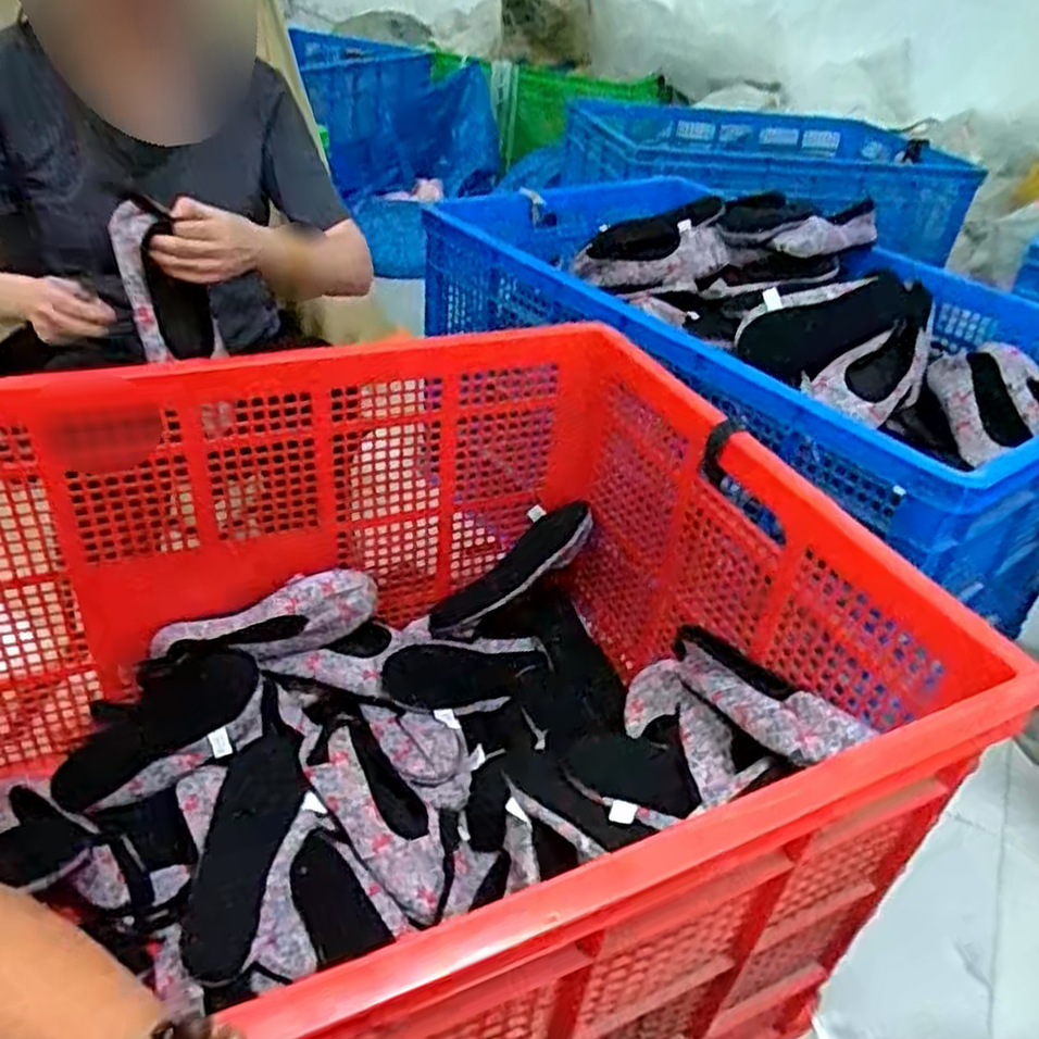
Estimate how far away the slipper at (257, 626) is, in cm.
99.3
